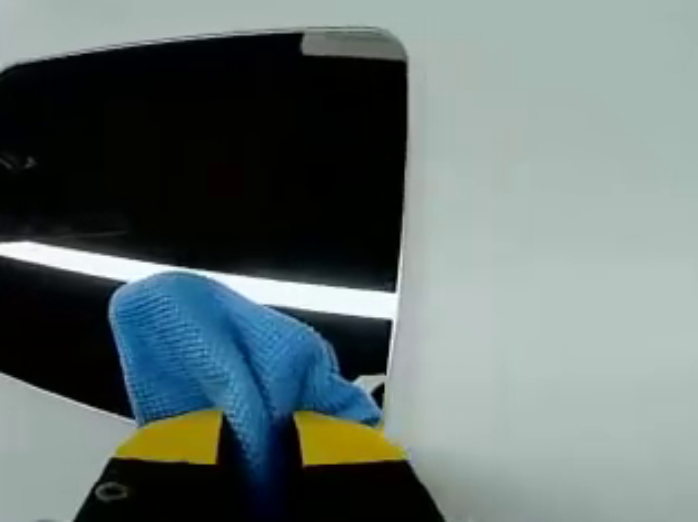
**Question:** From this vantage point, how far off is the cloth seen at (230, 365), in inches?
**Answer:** Close to 4.2 in.

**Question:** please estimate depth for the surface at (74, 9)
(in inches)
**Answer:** 7.9 in.

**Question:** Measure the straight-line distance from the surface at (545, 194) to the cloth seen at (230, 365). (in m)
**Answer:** Roughly 0.114 m.

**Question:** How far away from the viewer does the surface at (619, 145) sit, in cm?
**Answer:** Around 15.3 cm.

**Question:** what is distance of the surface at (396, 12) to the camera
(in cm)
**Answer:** I'd say 17.7 cm.

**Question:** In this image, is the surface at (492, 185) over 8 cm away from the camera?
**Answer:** yes

